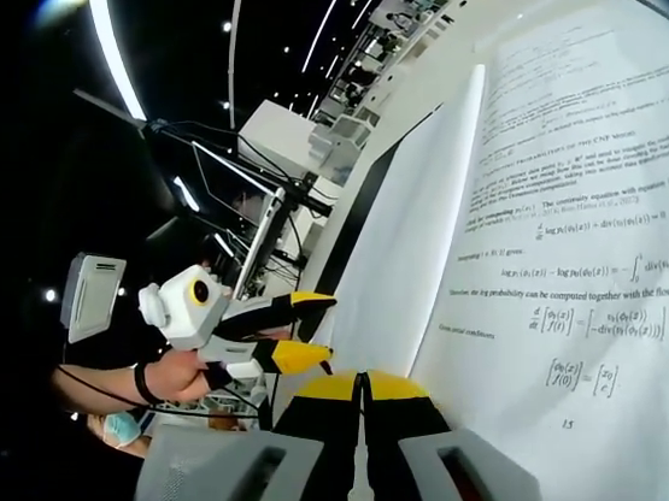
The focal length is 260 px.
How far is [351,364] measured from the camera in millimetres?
164

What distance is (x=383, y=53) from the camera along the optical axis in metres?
3.946

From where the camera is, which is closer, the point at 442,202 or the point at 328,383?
the point at 328,383

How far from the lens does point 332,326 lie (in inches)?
9.46

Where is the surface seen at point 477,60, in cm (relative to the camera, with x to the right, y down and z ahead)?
(17.3, -24.7, 21.7)

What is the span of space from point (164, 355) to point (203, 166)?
0.511 metres

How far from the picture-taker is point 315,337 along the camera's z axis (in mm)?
275

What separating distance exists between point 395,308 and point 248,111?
5188 mm

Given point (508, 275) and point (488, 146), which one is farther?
point (488, 146)

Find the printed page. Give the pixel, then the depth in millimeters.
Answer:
(564,271), 54 millimeters

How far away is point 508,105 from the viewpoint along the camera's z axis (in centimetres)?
11.3

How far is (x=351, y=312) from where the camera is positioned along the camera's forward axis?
211 mm

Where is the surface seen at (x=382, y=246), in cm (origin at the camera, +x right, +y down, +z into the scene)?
(4.2, -0.4, 21.7)

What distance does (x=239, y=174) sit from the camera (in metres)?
0.513

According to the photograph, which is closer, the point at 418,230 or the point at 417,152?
the point at 418,230

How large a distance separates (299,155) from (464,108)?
14.512 feet

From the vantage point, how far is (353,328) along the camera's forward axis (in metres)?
0.191

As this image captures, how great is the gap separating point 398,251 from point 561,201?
0.124 meters
